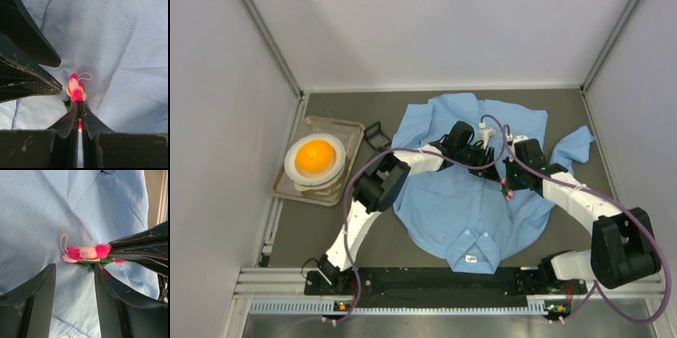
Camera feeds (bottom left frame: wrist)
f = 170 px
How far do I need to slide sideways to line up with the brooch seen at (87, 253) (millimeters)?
right: 12
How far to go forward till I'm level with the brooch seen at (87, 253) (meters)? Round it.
0.01
